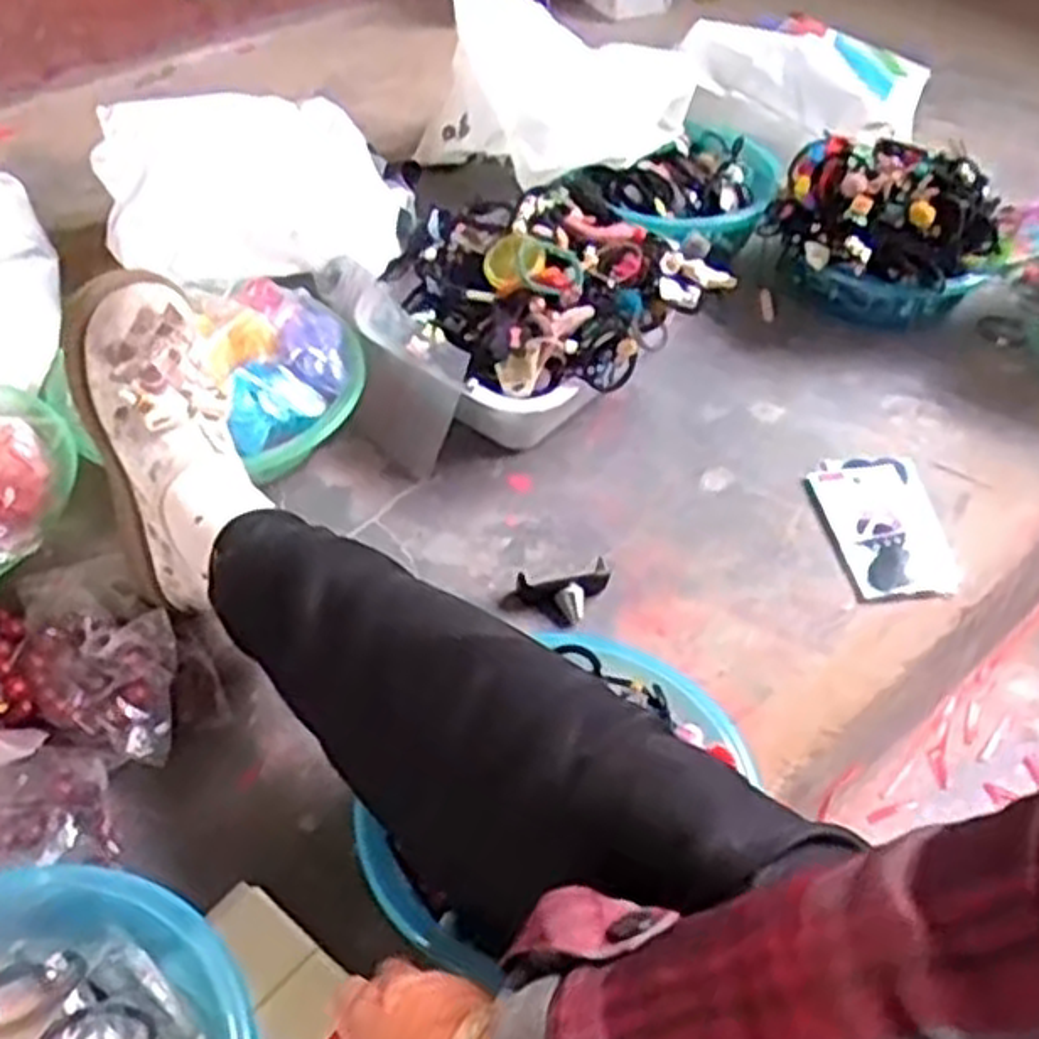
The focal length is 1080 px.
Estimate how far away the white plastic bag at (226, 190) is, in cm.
103.8
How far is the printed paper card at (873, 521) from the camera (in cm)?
85.8
